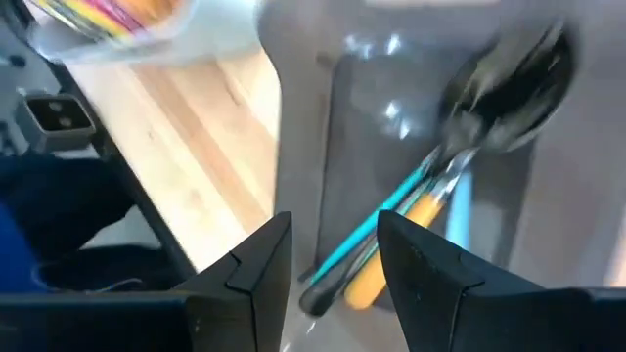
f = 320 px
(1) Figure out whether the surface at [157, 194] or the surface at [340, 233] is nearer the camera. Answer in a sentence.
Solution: Comparing the surface at [340, 233] with the surface at [157, 194], the nearer to the camera is the surface at [340, 233].
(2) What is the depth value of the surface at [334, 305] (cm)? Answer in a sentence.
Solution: The distance from the camera to the surface at [334, 305] is 21.9 centimetres.
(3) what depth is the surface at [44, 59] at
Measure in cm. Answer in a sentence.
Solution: The distance between the lens and the surface at [44, 59] is 32.3 centimetres.
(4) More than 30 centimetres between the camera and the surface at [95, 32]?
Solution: Nope.
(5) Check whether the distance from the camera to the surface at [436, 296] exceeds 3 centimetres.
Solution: Yep.
